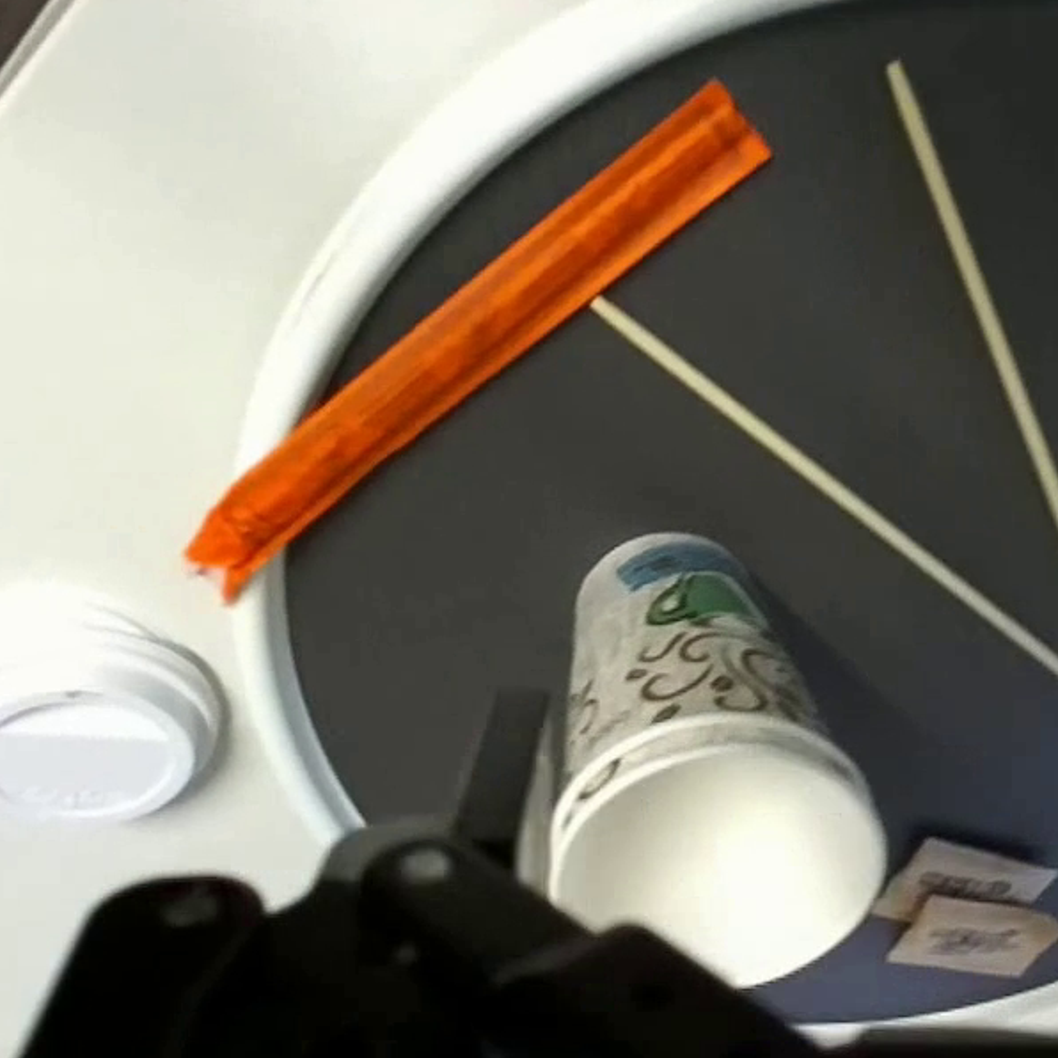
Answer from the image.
If y increases upward from the bottom of the image, is the y of the orange strip minus the y of the outer cup negative or positive? Format: JSON Answer: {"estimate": "positive"}
Where would you grab the outer cup, its right or left side, to pull it in toward the middle of the image? Format: JSON Answer: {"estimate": "left"}
After a vertical flip (top swapped with bottom), which half of the image would the orange strip be in, left or right? Format: JSON Answer: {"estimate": "right"}
With a gradient filter shading the lower part of the frame, which of the orange strip or the outer cup receives heavier shading? Format: JSON Answer: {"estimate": "the outer cup"}
